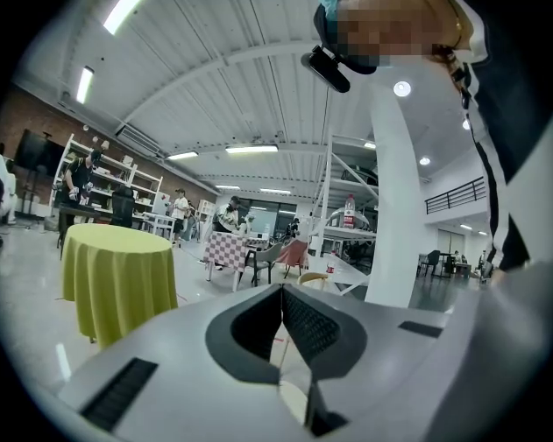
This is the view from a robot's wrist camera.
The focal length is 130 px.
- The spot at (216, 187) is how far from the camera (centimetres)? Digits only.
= 487
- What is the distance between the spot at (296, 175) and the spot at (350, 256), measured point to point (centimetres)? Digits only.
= 318
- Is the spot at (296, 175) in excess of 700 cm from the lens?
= No
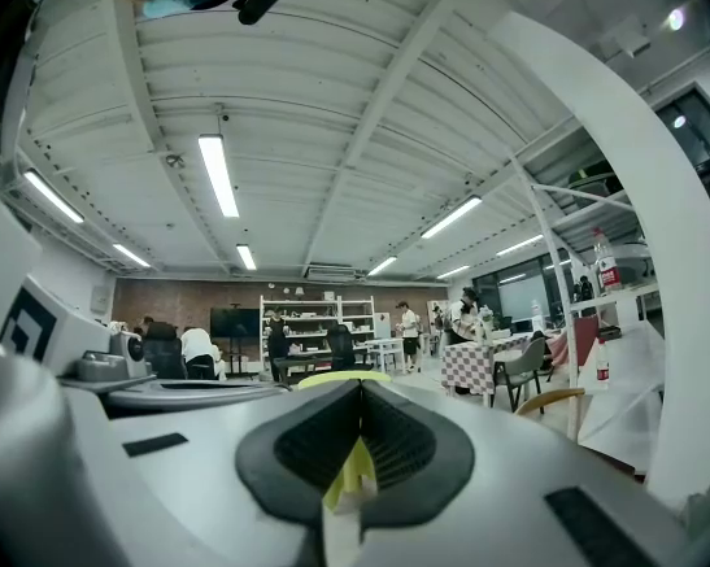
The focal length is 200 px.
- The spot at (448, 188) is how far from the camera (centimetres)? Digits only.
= 251
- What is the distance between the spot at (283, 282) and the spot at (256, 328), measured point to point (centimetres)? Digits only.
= 138
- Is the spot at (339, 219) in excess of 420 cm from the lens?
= No
